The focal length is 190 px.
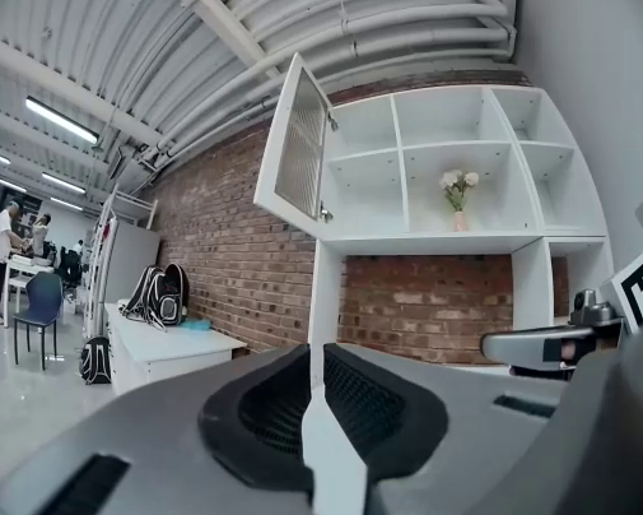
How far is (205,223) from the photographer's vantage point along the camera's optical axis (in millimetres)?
1504

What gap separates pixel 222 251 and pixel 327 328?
1.024 meters

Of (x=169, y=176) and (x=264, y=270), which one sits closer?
(x=264, y=270)

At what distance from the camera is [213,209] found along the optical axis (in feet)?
4.903

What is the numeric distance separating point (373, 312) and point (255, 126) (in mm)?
1842

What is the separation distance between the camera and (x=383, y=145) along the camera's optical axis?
857 mm

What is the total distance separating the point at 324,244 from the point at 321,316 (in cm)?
25.3

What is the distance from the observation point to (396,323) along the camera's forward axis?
765mm

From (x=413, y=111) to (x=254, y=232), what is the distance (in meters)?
1.120

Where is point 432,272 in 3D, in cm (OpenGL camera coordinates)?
(46.3, -6.4, -74.4)

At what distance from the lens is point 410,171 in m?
0.689

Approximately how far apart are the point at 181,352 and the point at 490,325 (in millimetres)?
1314

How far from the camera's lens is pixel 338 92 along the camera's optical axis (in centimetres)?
118.8

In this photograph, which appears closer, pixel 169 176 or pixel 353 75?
pixel 353 75

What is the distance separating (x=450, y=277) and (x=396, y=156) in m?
0.524

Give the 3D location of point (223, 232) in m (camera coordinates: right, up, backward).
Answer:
(-0.748, 0.187, -1.362)

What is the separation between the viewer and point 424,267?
0.761m

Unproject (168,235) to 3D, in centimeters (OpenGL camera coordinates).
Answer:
(-172.6, 24.0, -182.1)

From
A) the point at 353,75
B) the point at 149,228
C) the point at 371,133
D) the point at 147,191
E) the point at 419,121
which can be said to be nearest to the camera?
the point at 419,121

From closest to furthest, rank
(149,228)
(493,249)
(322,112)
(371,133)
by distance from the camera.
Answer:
(493,249) → (322,112) → (371,133) → (149,228)

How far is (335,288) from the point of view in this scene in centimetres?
76.7

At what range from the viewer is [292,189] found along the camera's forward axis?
0.493 metres

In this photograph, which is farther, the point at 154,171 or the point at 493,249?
the point at 154,171
